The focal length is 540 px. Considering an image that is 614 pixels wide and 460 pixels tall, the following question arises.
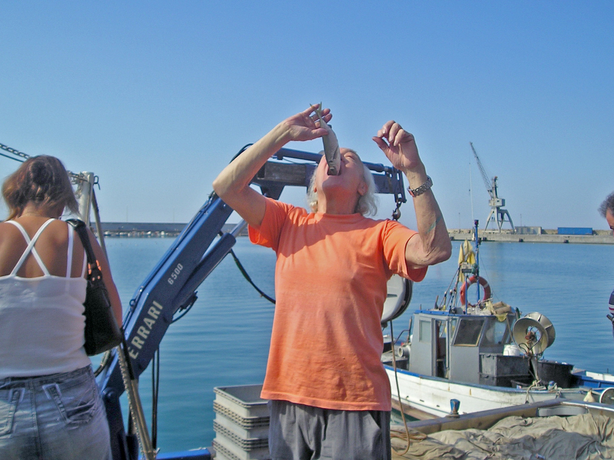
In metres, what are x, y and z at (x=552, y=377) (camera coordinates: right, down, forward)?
(4.45, 2.68, 9.93)

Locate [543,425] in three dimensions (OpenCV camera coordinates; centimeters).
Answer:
(199, 165, 461)

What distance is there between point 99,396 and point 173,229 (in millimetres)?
64911

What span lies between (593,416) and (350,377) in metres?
3.68

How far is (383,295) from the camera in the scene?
77.6 inches

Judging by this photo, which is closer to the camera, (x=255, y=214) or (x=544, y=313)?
(x=255, y=214)

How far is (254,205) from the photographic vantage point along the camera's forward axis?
2.13 meters

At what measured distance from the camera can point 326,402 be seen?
1.85 metres

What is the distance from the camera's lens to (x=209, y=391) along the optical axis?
1131 centimetres

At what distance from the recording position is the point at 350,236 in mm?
1999

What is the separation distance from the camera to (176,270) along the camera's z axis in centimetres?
419

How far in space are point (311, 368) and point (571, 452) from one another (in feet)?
9.95

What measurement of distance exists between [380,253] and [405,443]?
2.49 meters

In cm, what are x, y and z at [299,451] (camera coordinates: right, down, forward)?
(-2, 77, 189)

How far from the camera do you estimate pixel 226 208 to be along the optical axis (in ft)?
13.7

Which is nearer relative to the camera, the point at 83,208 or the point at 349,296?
the point at 349,296

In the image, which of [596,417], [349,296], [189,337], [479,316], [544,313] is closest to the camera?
[349,296]

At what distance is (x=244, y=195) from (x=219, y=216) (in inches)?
84.2

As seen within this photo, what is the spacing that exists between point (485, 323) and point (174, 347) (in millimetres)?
8681

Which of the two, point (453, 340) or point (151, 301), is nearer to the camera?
point (151, 301)

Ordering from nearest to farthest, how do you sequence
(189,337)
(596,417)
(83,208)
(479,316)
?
1. (83,208)
2. (596,417)
3. (479,316)
4. (189,337)

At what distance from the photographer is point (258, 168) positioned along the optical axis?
2.05 meters

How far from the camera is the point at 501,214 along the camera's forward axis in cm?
7660
